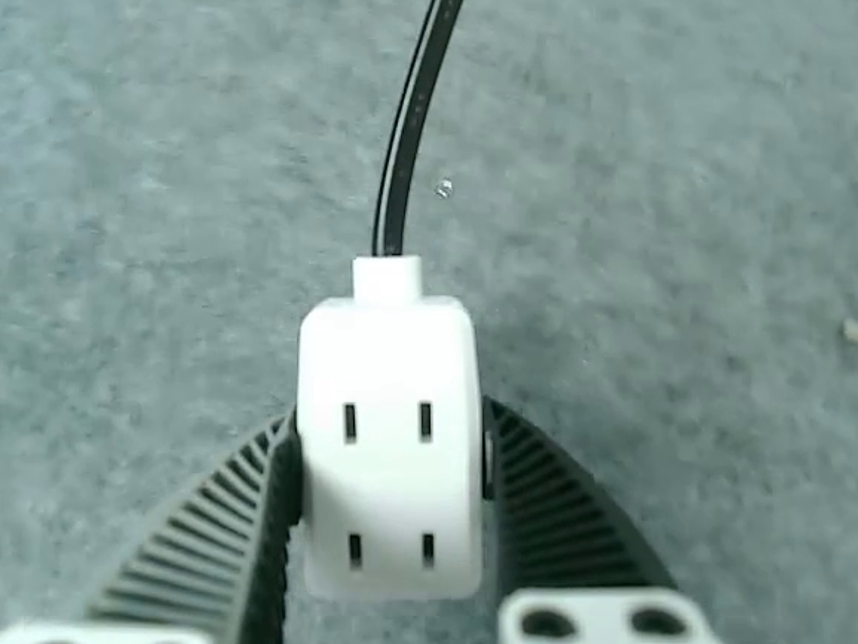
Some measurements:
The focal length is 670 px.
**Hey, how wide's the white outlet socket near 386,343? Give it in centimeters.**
3.0 centimeters wide.

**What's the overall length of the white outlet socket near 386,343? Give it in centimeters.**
5.6 centimeters.

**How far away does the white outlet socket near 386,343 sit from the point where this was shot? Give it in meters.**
Depth: 0.109 meters.

